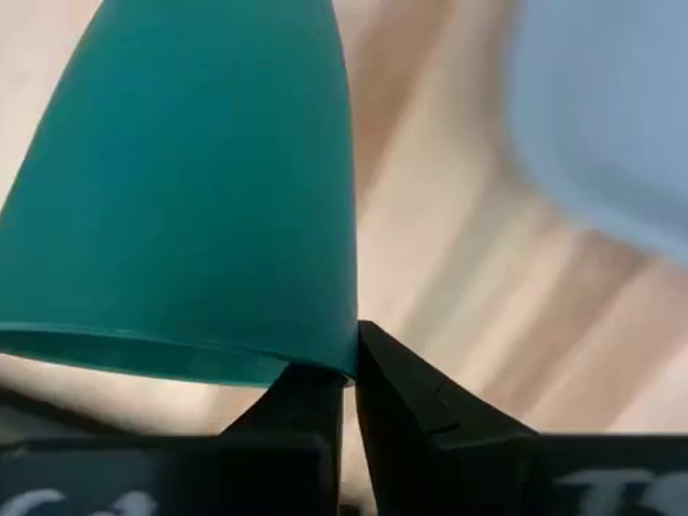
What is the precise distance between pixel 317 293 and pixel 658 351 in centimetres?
23.3

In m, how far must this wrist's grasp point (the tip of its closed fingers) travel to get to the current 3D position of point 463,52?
0.139

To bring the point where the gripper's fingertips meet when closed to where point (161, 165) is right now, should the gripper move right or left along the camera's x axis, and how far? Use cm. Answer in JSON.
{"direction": "left", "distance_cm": 3.1}

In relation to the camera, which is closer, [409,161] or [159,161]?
[159,161]

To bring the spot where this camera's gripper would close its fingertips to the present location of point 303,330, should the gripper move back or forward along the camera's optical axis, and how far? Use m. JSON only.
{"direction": "back", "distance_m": 0.031}

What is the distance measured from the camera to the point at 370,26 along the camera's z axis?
188 millimetres

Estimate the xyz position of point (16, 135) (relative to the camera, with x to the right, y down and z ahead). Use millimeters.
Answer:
(-158, -59, 210)

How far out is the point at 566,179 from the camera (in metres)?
0.211

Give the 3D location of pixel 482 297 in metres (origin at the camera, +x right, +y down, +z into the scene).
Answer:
(0.068, 0.020, 0.238)

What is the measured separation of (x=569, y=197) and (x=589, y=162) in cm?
1.6

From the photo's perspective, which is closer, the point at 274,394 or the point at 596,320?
the point at 274,394

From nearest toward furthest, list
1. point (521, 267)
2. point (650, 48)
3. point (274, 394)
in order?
point (274, 394), point (650, 48), point (521, 267)

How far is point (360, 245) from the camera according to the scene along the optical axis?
0.751ft

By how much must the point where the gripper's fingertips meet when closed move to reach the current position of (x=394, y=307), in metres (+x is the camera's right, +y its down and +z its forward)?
(0.025, 0.005, 0.133)

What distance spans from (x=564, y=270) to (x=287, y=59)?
18.2 cm

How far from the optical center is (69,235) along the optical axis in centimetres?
7.1

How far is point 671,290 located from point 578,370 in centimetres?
5.8

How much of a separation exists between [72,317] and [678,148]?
23.1 centimetres

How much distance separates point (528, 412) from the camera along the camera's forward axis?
0.266 m

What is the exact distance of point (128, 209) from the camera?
0.072 m

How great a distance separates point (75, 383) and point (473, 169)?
263 millimetres

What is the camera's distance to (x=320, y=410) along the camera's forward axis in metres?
0.065

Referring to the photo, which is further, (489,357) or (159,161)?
(489,357)

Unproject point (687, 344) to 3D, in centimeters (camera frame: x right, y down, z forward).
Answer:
(16.9, 4.3, 24.3)

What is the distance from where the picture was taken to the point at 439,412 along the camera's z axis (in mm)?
66

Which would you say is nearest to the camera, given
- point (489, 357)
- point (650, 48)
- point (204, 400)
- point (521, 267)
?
point (650, 48)

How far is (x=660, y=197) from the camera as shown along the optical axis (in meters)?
0.212
